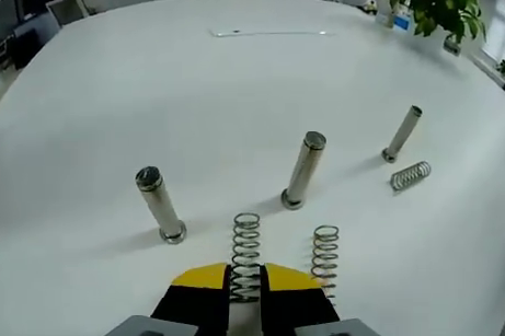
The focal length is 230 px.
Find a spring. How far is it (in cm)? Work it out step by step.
Position in the image: (245, 245)
Endpoints: (231, 257), (259, 257)
Apparent span = 259 − 231 = 28 px
Actual span ≈ 1.6 cm
Depth = focal length × actual span ÷ apparent span = 230 × 1.6 ÷ 28 = 13.1 cm
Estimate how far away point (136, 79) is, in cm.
25.7
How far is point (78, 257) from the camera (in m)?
0.111
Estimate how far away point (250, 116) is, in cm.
21.7
